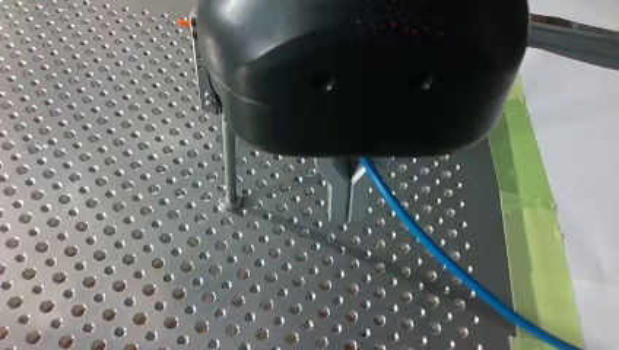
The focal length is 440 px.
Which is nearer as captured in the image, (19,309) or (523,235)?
(19,309)

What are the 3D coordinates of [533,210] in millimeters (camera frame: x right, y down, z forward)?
(191, 19, 388)

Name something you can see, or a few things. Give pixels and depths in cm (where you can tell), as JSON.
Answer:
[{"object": "thin blue cable", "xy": [440, 255]}, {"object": "upright post", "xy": [228, 171], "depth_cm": 31.6}]

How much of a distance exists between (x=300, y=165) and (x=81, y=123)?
18.6 cm

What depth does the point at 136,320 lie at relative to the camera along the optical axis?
11.63 inches

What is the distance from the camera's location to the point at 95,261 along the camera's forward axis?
310 millimetres

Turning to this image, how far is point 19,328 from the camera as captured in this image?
0.916ft

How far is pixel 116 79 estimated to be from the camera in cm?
40.5

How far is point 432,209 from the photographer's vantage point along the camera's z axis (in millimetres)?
373

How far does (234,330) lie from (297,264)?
6.4 centimetres

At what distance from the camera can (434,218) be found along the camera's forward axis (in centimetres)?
36.8

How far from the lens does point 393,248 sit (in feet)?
1.141

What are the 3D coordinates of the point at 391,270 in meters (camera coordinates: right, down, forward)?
(0.059, 0.062, 0.337)

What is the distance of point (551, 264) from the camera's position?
36.0 centimetres

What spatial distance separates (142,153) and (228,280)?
0.133 meters

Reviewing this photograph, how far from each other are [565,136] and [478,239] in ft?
0.561

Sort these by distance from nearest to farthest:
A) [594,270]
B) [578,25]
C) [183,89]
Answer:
[594,270]
[183,89]
[578,25]

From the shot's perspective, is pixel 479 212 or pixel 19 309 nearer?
pixel 19 309
